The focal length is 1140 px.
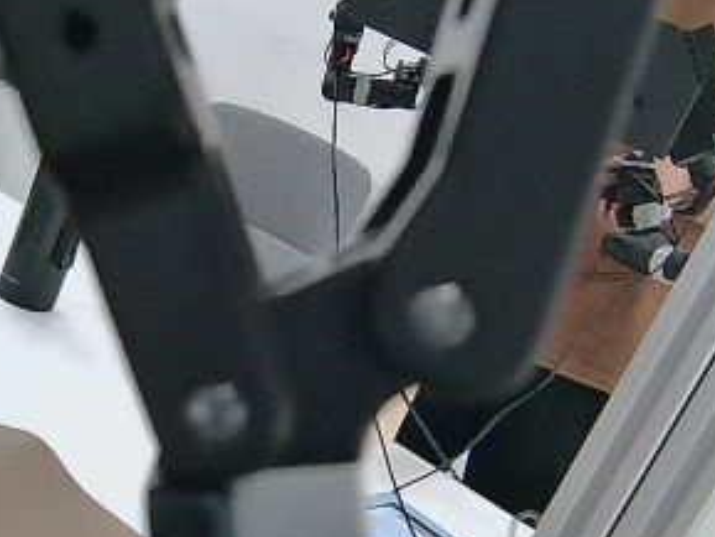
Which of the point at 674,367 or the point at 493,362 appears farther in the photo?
the point at 674,367

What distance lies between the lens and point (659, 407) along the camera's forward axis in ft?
1.765

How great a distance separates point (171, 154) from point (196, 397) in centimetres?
2.0

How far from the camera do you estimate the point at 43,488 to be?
2.308 ft

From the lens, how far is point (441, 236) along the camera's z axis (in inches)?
3.67

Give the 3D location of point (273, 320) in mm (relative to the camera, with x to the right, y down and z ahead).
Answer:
(-7, 4, 95)

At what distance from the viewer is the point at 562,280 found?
9.5 cm

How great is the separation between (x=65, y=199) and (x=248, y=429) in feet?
0.079

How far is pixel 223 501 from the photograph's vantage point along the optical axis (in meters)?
0.098

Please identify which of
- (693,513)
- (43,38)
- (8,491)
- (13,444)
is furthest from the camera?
(13,444)

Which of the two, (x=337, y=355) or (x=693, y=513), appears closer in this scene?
(x=337, y=355)

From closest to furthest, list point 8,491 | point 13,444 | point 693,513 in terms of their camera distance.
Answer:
point 693,513, point 8,491, point 13,444

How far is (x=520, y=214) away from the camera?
9.3 cm

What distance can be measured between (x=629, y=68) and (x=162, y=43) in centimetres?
3.6

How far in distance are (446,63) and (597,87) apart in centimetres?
1.2

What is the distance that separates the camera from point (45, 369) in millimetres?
1142

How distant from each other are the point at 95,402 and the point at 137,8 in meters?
1.069

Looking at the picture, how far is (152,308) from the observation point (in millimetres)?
93

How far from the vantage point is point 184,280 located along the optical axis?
0.092 meters

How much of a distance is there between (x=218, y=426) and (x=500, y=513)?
4.105ft

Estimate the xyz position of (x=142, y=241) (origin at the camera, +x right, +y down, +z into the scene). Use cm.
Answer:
(-1.7, -0.2, 9.2)

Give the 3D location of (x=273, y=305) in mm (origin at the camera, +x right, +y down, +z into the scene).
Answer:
(-7, 3, 96)
